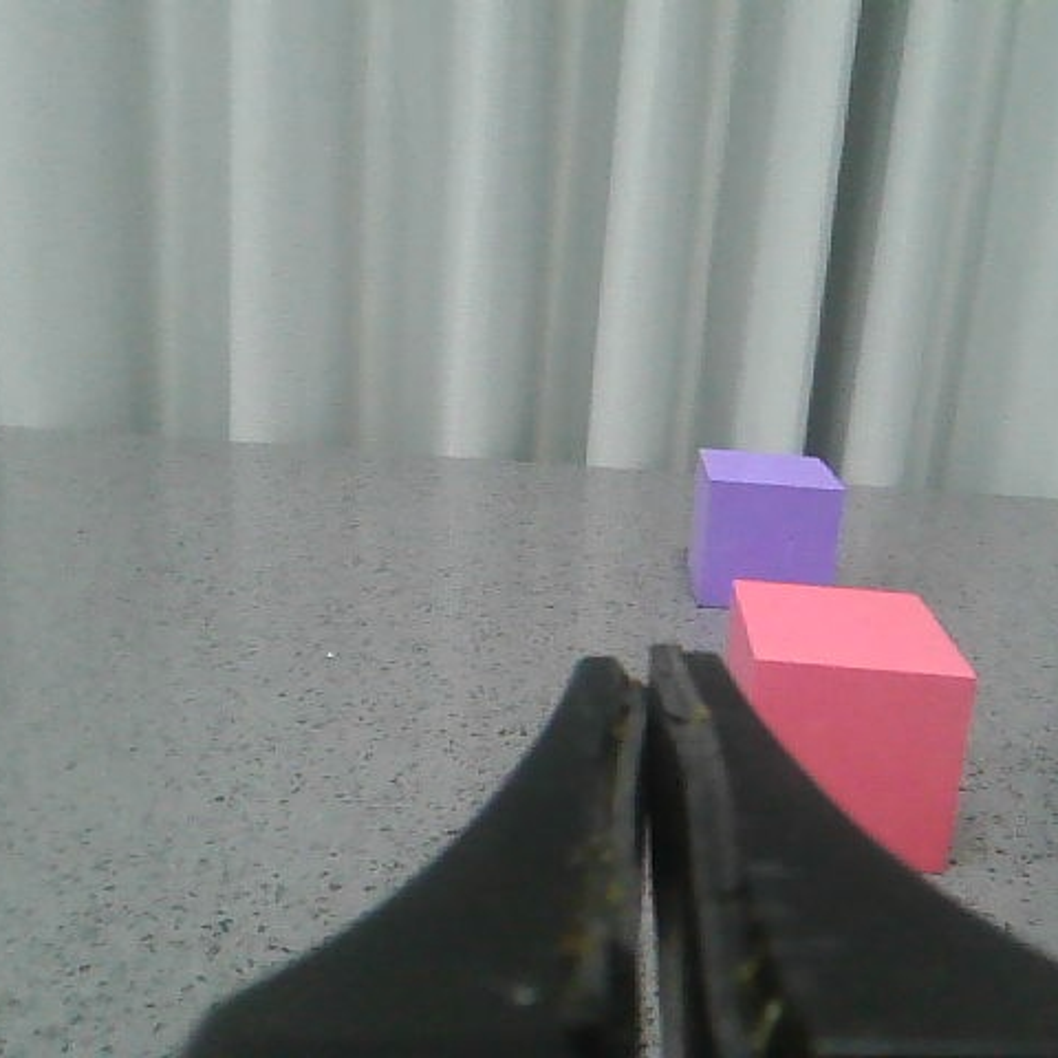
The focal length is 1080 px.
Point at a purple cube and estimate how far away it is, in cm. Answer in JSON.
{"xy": [765, 523], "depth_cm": 47.8}
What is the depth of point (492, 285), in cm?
69.8
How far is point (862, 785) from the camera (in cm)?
29.8
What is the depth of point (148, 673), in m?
0.38
